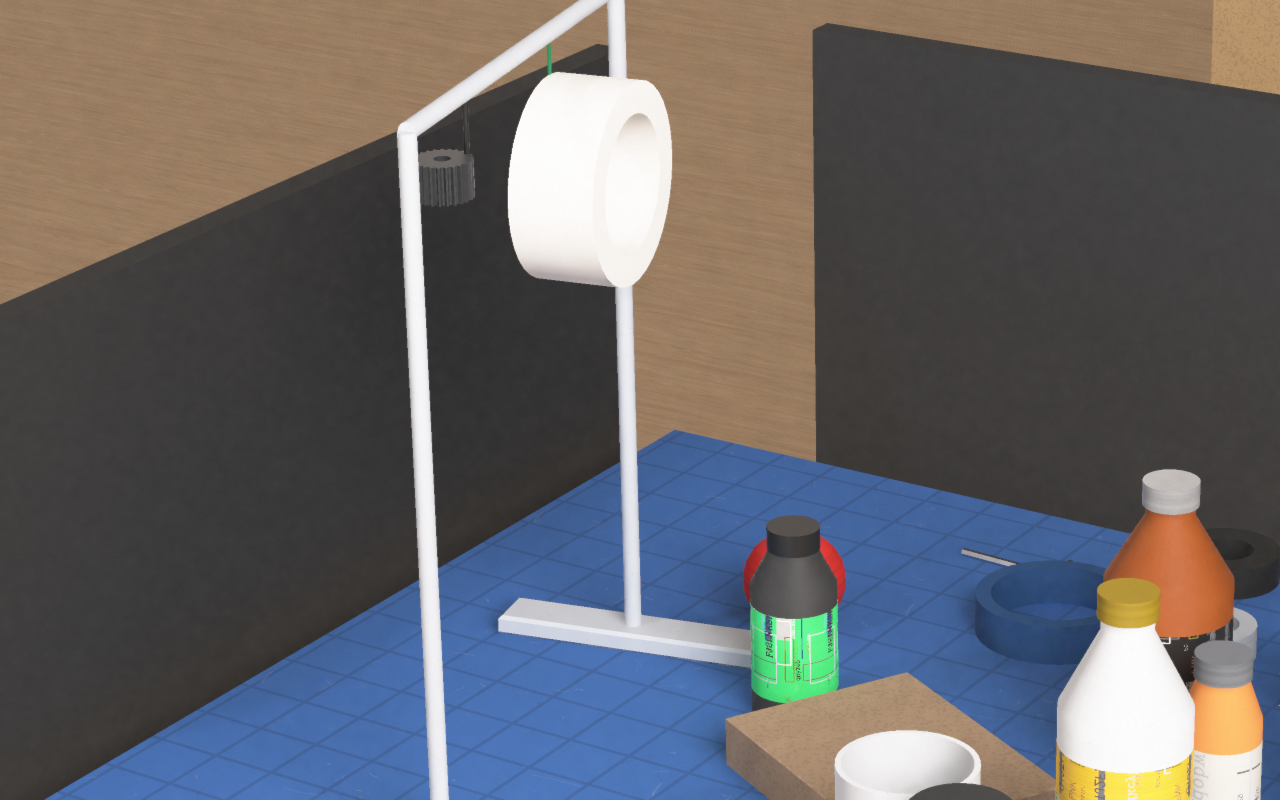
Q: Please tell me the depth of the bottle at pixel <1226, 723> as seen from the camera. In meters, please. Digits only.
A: 1.97
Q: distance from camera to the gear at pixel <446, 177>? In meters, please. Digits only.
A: 1.95
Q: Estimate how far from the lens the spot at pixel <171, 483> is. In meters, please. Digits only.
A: 2.23
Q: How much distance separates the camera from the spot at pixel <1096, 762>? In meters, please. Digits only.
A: 1.86
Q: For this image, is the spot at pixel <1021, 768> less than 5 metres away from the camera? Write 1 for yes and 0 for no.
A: 1
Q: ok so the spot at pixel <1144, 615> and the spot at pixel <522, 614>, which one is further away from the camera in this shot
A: spot at pixel <522, 614>
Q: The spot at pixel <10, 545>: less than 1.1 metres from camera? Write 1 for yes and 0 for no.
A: 0
